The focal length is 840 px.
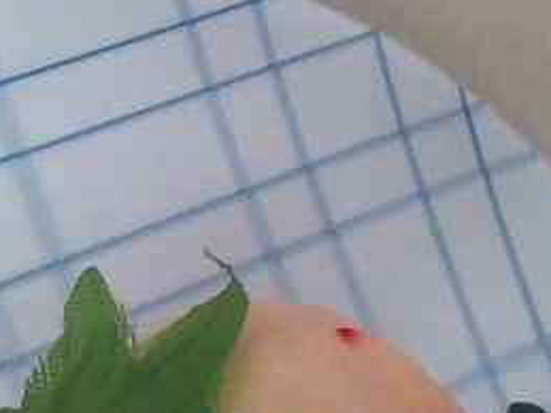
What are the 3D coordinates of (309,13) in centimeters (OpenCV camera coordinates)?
(0.6, -3.6, 15.3)

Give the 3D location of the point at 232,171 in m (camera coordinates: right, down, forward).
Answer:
(-0.008, -0.006, 0.149)

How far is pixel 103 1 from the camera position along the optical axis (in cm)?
14.3

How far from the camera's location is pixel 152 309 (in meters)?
0.14

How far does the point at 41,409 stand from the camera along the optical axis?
72 mm

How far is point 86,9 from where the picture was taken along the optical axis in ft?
0.47

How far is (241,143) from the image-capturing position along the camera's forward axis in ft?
0.49

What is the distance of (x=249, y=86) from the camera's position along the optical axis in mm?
150

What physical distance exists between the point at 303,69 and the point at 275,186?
0.072 ft

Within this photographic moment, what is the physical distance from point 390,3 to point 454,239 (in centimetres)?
5.0

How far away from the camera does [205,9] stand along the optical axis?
0.485 feet

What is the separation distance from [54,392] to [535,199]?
11.6cm

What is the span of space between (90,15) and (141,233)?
0.126ft

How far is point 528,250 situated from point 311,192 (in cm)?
4.4

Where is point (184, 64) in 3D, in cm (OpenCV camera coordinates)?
(-1.6, -2.5, 14.7)

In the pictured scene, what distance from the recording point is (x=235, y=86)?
5.89 inches

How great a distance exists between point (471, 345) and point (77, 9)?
0.310 ft

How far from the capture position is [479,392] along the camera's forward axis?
0.524 feet
